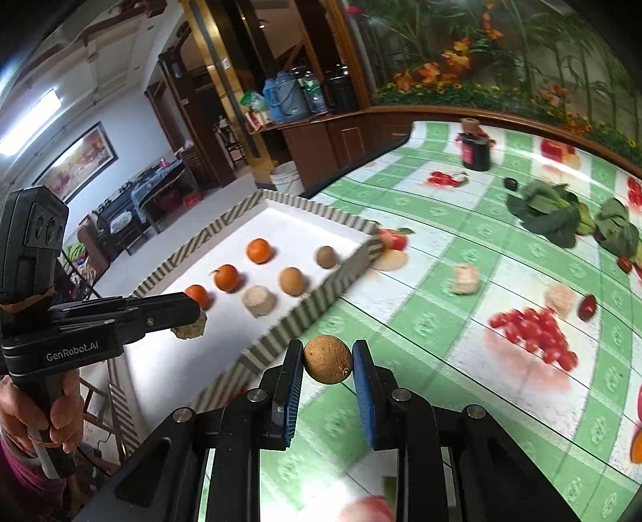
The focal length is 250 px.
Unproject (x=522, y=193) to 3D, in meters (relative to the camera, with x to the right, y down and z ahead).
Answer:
(0.302, -0.140, 0.264)

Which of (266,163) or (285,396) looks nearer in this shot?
(285,396)

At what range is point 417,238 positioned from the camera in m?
0.265

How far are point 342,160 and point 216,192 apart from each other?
261.2cm

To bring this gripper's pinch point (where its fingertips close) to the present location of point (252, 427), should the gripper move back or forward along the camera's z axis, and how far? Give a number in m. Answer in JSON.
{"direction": "back", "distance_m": 0.065}

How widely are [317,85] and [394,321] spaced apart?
63.92 inches

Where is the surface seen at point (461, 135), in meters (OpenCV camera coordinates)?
(0.248, -0.268, 0.331)

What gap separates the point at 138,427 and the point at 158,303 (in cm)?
15.6

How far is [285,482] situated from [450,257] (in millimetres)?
252

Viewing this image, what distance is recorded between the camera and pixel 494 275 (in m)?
0.199

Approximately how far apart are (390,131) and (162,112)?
4.386 metres

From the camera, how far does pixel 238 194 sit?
2.839m

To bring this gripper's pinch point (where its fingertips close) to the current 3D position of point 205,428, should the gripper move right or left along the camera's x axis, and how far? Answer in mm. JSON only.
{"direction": "left", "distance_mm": 40}

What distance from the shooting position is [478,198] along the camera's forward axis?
285mm

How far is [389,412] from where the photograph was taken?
73mm

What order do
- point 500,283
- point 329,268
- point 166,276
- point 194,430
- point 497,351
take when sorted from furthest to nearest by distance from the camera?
point 166,276, point 329,268, point 500,283, point 497,351, point 194,430

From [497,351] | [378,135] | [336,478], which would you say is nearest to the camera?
[336,478]

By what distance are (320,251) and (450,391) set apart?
18.2 cm

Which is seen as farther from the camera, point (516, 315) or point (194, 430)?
point (516, 315)

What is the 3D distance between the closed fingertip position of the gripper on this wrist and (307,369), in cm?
1.9

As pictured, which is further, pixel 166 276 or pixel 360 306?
pixel 166 276

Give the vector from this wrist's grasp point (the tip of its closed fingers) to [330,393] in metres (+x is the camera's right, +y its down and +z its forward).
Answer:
(0.004, 0.045, 0.046)

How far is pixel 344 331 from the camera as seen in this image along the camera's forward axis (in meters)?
0.212

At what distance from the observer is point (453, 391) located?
0.486 feet

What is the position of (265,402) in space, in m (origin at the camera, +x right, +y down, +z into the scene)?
(-0.019, 0.039, 0.075)

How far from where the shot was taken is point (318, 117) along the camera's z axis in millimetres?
1257

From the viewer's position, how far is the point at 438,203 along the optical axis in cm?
30.0
